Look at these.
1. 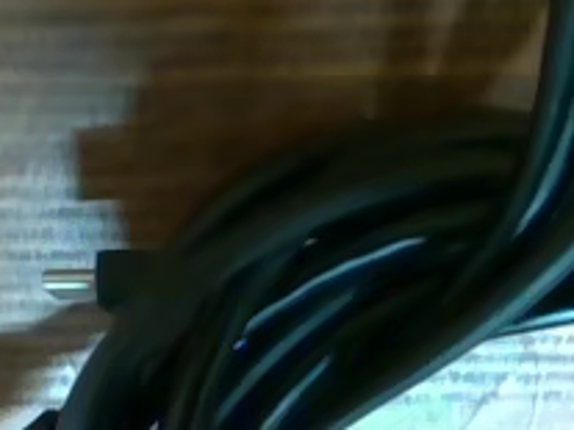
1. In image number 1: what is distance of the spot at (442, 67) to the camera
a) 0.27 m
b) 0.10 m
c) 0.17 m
b
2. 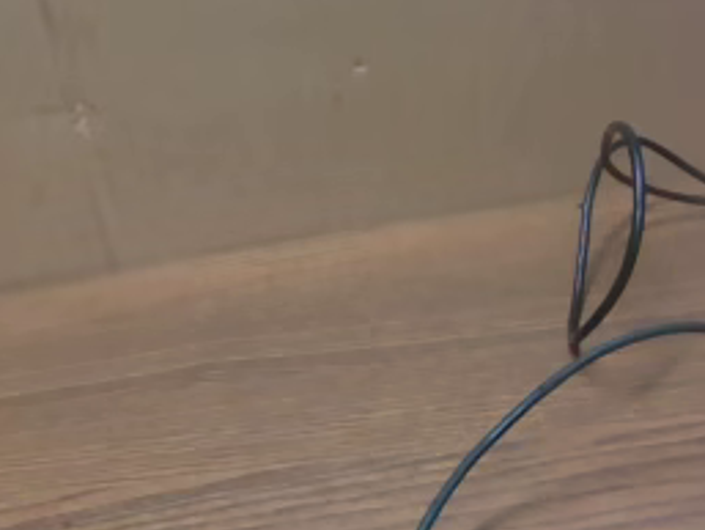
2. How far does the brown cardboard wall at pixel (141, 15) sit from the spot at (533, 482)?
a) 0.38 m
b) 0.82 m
a
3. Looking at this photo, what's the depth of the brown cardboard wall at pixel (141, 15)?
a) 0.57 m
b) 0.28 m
a
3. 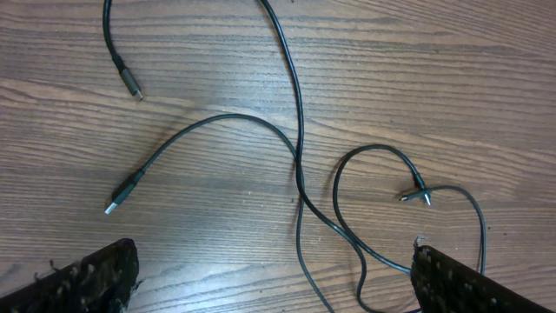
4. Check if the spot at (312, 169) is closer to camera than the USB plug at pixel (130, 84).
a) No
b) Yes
a
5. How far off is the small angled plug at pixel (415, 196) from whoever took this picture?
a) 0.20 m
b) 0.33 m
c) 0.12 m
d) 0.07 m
b
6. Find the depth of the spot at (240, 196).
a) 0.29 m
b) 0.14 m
a
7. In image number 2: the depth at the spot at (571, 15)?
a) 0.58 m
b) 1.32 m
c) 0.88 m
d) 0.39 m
a
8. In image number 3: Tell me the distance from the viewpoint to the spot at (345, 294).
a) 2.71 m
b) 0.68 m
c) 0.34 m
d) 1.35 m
c
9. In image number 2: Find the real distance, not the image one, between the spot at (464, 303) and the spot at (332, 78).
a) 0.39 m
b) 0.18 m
b
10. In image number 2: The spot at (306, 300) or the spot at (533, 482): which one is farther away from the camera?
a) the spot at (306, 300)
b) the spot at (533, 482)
a
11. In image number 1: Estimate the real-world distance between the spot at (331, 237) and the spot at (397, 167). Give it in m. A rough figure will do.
0.01 m
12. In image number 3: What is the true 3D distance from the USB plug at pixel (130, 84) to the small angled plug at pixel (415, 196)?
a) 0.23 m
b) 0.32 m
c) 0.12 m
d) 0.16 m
b
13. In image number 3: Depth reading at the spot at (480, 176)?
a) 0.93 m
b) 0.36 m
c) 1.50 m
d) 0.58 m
b
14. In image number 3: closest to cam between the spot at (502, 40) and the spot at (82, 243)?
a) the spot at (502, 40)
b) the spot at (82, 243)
b
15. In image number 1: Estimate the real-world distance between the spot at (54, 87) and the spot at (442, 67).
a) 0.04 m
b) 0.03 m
a
